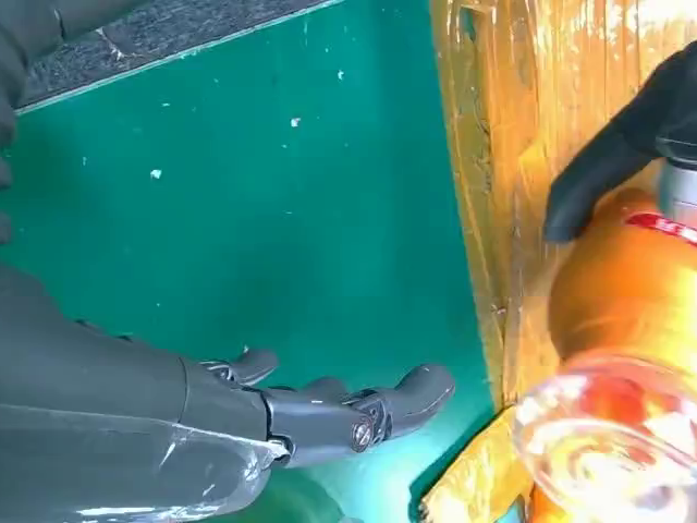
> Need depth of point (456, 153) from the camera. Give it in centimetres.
Approx. 29.4 centimetres.
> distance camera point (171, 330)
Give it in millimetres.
Approx. 209 millimetres.
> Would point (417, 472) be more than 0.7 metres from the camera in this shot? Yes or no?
No.
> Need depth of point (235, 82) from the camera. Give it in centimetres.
Approx. 19.6 centimetres.
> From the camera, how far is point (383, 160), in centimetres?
Approx. 26.0 centimetres.
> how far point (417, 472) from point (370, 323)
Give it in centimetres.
Approx. 16.0 centimetres.
